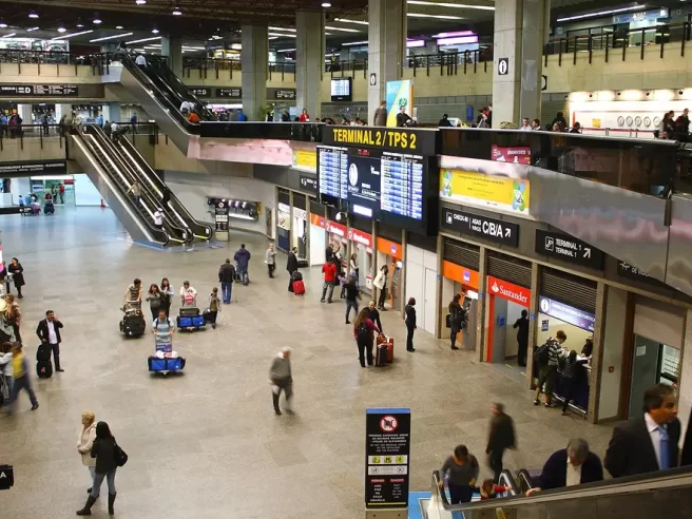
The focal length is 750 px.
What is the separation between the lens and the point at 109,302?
21146 millimetres

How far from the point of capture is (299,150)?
26.3 m

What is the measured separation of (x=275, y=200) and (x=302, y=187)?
15.0ft

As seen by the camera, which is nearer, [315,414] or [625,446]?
[625,446]

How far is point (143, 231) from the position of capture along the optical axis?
30.6m

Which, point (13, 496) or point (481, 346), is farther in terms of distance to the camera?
point (481, 346)

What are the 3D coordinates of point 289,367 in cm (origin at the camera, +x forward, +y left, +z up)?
(1300, 98, -187)

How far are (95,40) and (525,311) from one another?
48.4m

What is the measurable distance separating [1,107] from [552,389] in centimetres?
5363

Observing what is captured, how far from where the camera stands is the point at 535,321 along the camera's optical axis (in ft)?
47.9

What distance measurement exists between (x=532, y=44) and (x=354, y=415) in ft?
33.7

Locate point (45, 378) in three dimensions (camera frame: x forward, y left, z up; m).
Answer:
(15.11, 6.00, -2.37)

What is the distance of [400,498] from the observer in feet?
28.9

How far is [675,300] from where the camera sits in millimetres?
11003

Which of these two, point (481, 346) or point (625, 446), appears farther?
point (481, 346)

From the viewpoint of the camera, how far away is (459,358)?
1666 centimetres

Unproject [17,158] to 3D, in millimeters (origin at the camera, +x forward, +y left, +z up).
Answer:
(34007, 14785, 4535)

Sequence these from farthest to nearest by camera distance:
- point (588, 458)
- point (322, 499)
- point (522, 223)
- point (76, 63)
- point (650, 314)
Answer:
point (76, 63) → point (522, 223) → point (650, 314) → point (322, 499) → point (588, 458)

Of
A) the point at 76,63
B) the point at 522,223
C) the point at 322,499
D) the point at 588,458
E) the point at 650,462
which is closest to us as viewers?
the point at 650,462

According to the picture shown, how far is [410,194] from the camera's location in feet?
59.5

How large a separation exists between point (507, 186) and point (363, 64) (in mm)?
24992

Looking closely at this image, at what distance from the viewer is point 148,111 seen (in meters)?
35.5

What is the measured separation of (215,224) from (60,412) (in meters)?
19.5
